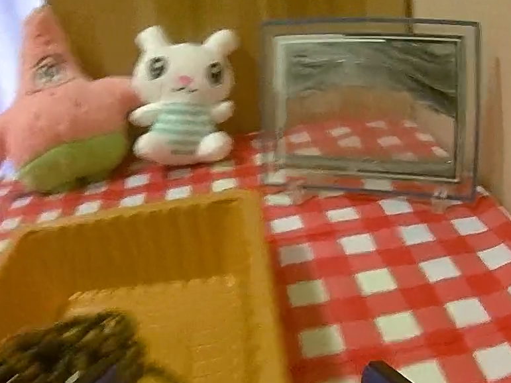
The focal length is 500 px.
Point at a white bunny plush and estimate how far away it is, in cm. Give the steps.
Pixel: (182, 83)
Endpoints: (137, 94), (226, 99)
Apparent span = sqrt((226 - 137)**2 + (99 - 94)**2) = 89 px
Actual span ~ 10.9 cm
Distance from the camera = focal length * actual span / apparent span = 500 * 10.9 / 89 = 61.2 cm
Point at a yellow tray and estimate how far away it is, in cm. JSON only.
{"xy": [185, 266], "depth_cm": 40.0}
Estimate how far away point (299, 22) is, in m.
0.446
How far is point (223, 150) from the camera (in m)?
0.579
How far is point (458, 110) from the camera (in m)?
0.416
